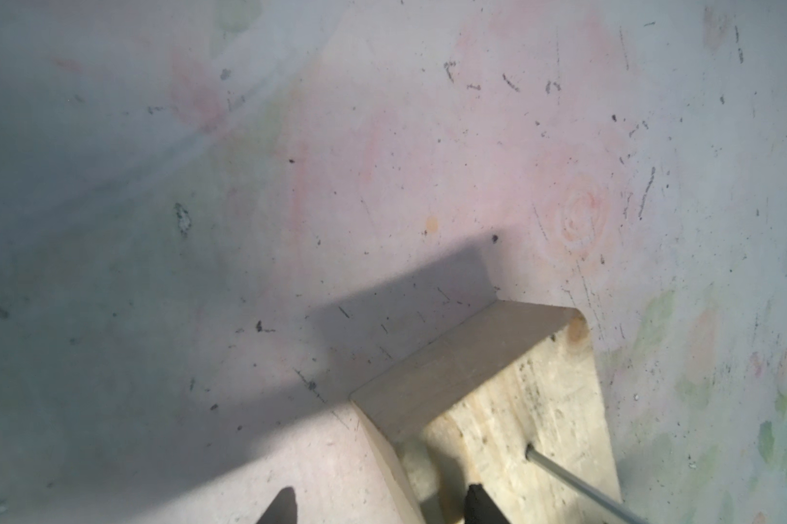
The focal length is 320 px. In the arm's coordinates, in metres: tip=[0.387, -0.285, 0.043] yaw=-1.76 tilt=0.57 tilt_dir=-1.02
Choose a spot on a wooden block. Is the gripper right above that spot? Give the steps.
Wooden block: pixel (497, 388)
Spot straight below the gripper: (346, 446)
Error right in the picture: about 0.033 m
Error up in the picture: about 0.028 m
Picture right, in the arm's axes = (cos(yaw), sin(yaw)) = (cos(-1.76), sin(-1.76)) = (-0.188, -0.982)
Picture up, in the arm's axes = (-sin(yaw), cos(yaw)) = (0.982, -0.188)
Move = error right * picture right + error up * picture up = 0.033 * (-0.188, -0.982) + 0.028 * (0.982, -0.188) = (0.021, -0.038) m
Goal = tip + move = (0.387, -0.285) + (0.021, -0.038) = (0.408, -0.323) m
Distance to move = sqrt(0.021^2 + (-0.038)^2) = 0.043 m
Lined up (within 0.02 m)? 0.043 >= 0.02, so no
